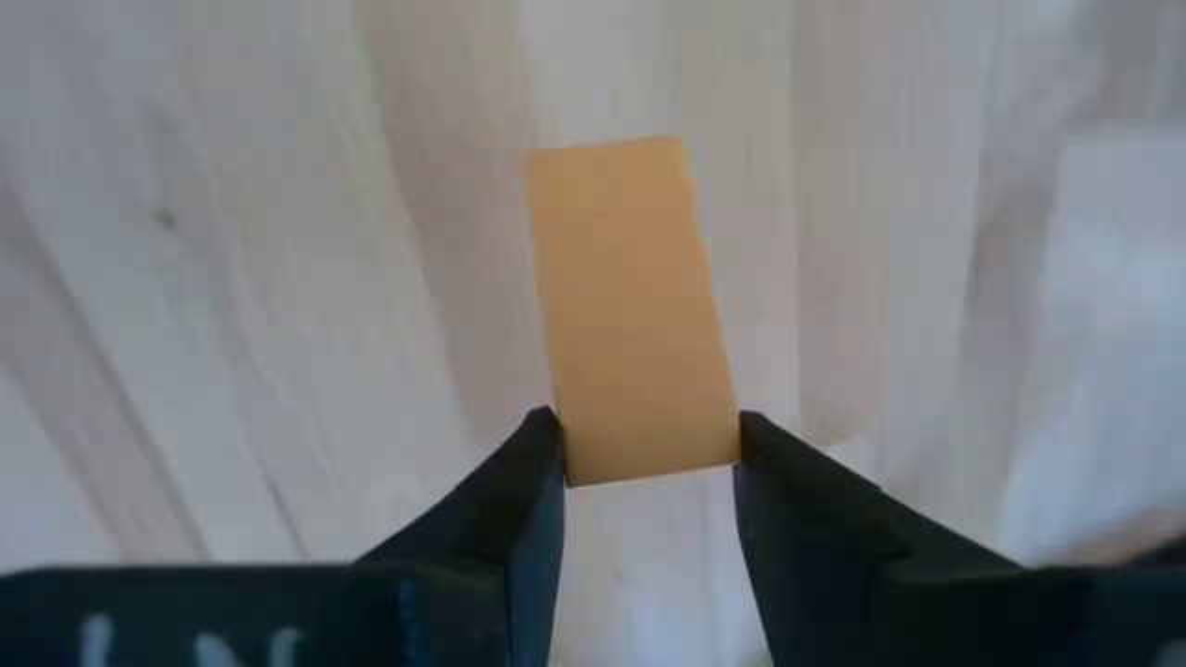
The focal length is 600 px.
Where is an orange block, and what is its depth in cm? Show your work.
Position in the image: (632, 325)
Opposite edges: (605, 145), (657, 473)
Size in the image = √((657 − 605)² + (473 − 145)²) = 332 px
Physical size ≈ 6.0 cm
Depth = focal length × physical size ÷ size in the image = 600 × 6.0 ÷ 332 = 10.8 cm
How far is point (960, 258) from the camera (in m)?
0.262
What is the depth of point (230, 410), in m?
0.191
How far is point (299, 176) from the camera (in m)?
0.173
